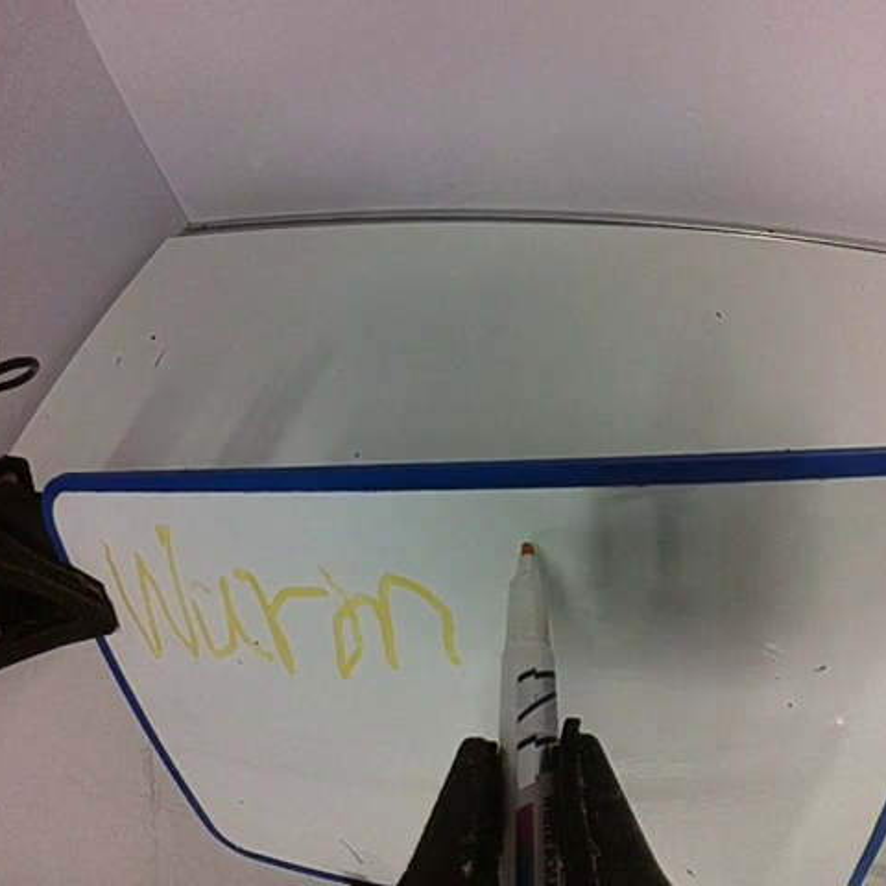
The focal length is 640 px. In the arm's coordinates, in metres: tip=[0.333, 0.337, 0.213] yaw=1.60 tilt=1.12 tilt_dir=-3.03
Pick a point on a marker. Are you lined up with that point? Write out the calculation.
Marker: pixel (528, 715)
Where the gripper would land if lowered vertically: (610, 823)
Error right in the image ≈ -0.001 m
Error up in the image ≈ 0.007 m
Image right, in the arm's axes = (cos(yaw), sin(yaw)) = (cos(1.60), sin(1.60)) = (-0.029, 1.000)
Image up, in the arm's axes = (-sin(yaw), cos(yaw)) = (-1.000, -0.029)
Move = error right × image right + error up × image up = -0.001 × (-0.029, 1.000) + 0.007 × (-1.000, -0.029) = (-0.007, -0.001) m
New position = tip + move = (0.333, 0.337) + (-0.007, -0.001) = (0.326, 0.336) m
Distance to move = √((-0.007)² + (-0.001)²) = 0.007 m
Lined up (within 0.02 m)? 0.007 < 0.02, so yes
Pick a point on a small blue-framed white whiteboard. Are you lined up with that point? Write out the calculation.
Small blue-framed white whiteboard: pixel (763, 608)
Where the gripper would land if lowered vertically: (610, 823)
Error right in the image ≈ 0.050 m
Error up in the image ≈ 0.042 m
Image right, in the arm's axes = (cos(yaw), sin(yaw)) = (cos(1.60), sin(1.60)) = (-0.029, 1.000)
Image up, in the arm's axes = (-sin(yaw), cos(yaw)) = (-1.000, -0.029)
Move = error right × image right + error up × image up = 0.050 × (-0.029, 1.000) + 0.042 × (-1.000, -0.029) = (-0.043, 0.049) m
New position = tip + move = (0.333, 0.337) + (-0.043, 0.049) = (0.290, 0.386) m
Distance to move = √((-0.043)² + 0.049²) = 0.065 m
Lined up (within 0.02 m)? 0.065 ≥ 0.02, so no
